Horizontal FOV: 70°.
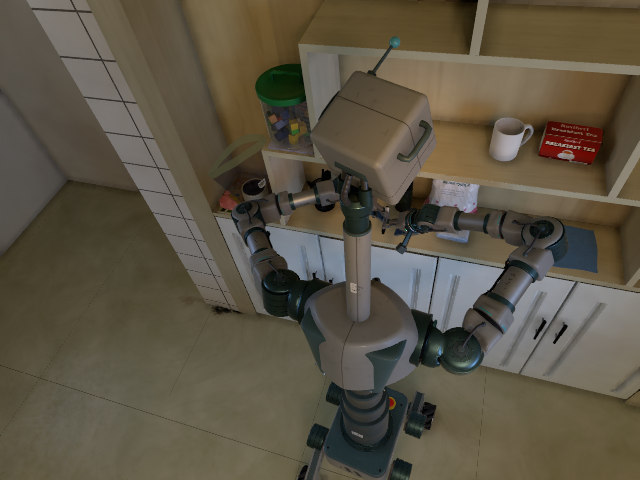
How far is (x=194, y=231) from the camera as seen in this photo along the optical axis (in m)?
1.953

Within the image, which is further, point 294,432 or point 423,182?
point 294,432

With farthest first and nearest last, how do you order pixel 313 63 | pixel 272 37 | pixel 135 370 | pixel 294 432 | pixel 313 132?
pixel 135 370, pixel 294 432, pixel 272 37, pixel 313 63, pixel 313 132

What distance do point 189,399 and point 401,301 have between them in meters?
1.544

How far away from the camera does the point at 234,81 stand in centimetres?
155.7

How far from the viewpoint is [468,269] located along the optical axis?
158.5 cm

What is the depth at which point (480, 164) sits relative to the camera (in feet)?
4.249

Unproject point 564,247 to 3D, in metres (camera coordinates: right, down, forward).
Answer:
(0.576, 0.018, 1.071)

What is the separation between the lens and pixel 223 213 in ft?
5.853

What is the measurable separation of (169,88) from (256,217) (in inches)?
18.96

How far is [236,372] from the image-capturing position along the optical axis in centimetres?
227.4

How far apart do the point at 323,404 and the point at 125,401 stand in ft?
3.218

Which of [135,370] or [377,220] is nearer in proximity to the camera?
[377,220]

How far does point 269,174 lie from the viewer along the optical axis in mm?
1510

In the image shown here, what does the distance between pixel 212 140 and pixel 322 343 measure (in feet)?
3.260

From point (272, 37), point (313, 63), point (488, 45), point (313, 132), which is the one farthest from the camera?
point (272, 37)

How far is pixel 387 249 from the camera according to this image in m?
1.635

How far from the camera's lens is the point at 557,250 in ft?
3.484

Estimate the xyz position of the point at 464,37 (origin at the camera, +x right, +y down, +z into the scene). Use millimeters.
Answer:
(330, -463, 1040)

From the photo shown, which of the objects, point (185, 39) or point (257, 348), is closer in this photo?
point (185, 39)

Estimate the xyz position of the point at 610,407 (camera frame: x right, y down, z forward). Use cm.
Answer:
(127.4, 73.5, 199.5)

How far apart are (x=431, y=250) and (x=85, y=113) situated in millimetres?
2214

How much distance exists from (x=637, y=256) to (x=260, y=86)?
48.45 inches
